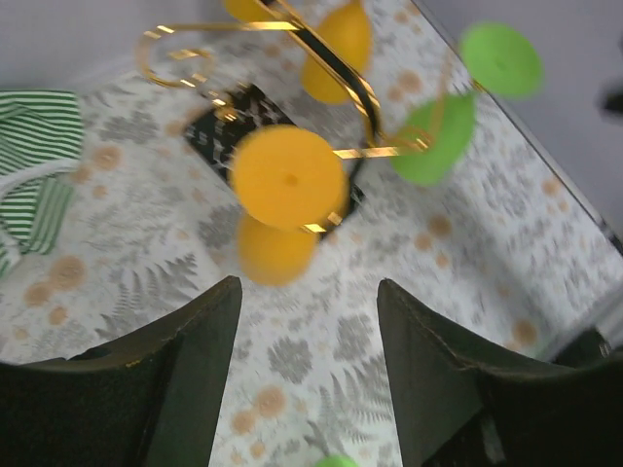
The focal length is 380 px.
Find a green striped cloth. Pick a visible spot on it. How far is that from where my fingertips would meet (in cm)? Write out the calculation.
Where the fingertips would meet: at (304, 286), depth: about 14.9 cm
Green striped cloth: at (42, 128), depth: about 52.4 cm
Forward = object depth - fingertip depth = 52.4 - 14.9 = 37.5 cm
Right of the fingertips: about -37.7 cm
Down from the fingertips: about -17.3 cm
Straight-line distance = sqrt(forward^2 + right^2 + down^2) = sqrt(37.5^2 + (-37.7)^2 + (-17.3)^2) = 55.9 cm
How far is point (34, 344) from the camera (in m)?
0.47
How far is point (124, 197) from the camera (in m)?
0.53
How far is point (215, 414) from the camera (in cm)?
11.5
